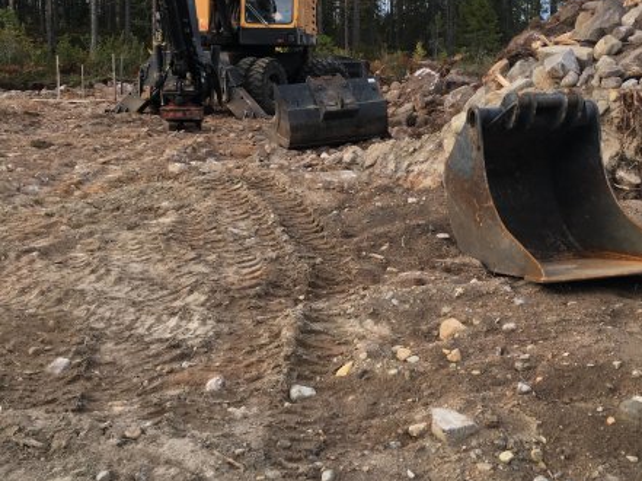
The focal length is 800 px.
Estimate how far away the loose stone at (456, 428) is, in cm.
281.6
